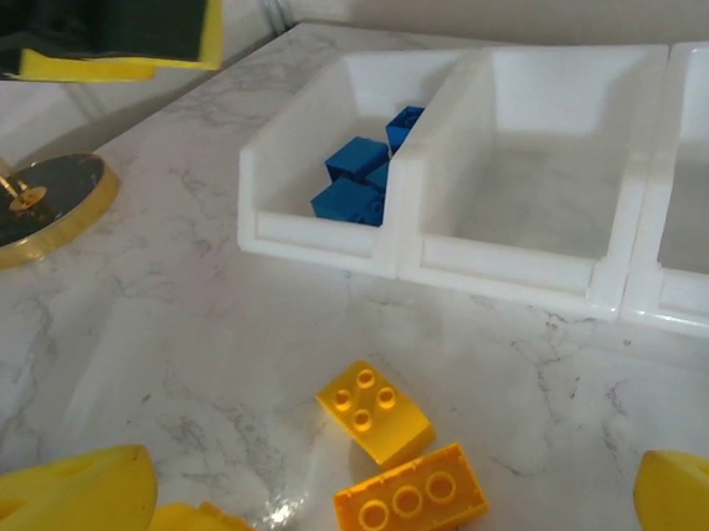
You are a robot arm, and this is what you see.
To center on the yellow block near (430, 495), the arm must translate right.
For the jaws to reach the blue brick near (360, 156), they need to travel three centimetres left, one centimetre up and thirty-one centimetres forward.
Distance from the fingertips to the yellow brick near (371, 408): fifteen centimetres.
